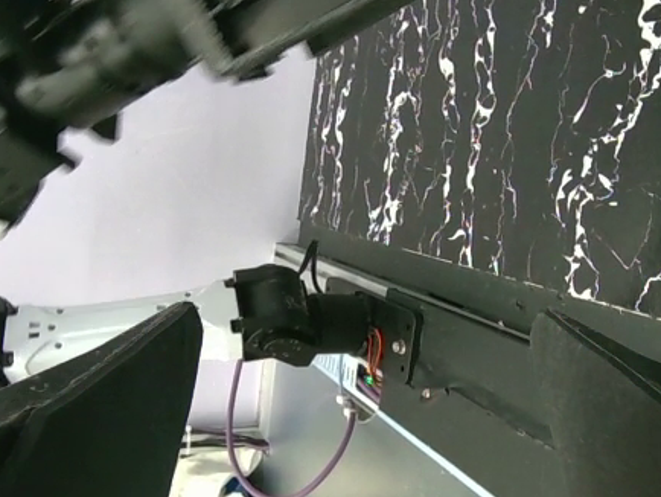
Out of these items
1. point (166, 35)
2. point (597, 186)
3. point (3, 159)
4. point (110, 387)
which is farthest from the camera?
point (597, 186)

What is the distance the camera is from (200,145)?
840 mm

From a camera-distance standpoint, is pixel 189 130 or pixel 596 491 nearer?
pixel 596 491

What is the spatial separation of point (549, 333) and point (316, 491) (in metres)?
0.651

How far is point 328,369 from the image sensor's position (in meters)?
0.713

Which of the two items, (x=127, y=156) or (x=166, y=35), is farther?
(x=127, y=156)

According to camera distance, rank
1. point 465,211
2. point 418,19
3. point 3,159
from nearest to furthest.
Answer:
1. point 3,159
2. point 465,211
3. point 418,19

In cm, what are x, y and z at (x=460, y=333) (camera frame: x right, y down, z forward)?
(10.9, 7.1, 49.4)

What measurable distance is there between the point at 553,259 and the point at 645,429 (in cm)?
34.3

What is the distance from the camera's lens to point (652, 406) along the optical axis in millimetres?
84

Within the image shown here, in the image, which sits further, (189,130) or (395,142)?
(189,130)

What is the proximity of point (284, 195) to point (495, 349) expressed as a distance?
513 mm

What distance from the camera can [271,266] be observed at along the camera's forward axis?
577 mm

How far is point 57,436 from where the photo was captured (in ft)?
0.284

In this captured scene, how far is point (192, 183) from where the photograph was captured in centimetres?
84.4

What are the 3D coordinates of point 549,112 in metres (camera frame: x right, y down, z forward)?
(0.159, -0.099, 0.423)

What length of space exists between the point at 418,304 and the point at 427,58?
0.237 m

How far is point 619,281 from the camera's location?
36.0 centimetres

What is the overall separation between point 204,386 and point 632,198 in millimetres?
696

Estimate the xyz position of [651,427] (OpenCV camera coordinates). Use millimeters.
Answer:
(47, 26, 84)

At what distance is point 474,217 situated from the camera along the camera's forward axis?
493 mm

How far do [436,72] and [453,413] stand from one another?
31.1 centimetres

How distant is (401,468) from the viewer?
1.827 feet
